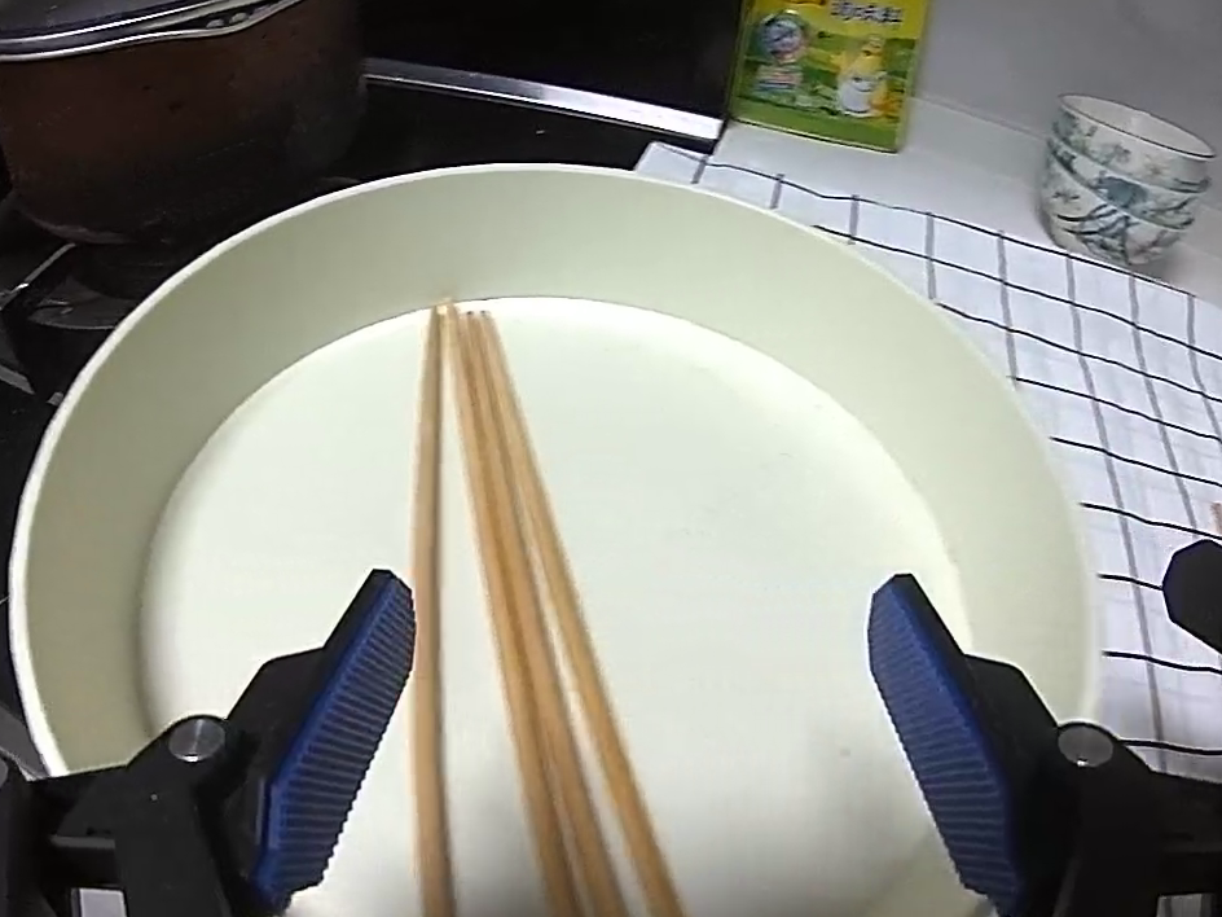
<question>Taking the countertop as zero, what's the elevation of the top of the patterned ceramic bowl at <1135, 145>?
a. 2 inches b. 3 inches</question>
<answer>b</answer>
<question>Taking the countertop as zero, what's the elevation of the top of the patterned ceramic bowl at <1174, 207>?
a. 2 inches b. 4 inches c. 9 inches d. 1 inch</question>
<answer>a</answer>
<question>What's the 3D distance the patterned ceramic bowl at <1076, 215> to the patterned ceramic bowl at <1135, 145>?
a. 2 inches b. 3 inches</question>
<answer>b</answer>
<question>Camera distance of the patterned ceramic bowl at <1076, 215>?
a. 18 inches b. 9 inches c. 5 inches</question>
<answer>a</answer>
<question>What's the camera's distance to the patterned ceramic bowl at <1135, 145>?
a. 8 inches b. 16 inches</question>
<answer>b</answer>
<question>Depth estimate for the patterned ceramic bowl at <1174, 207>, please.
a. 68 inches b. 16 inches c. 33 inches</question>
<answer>b</answer>
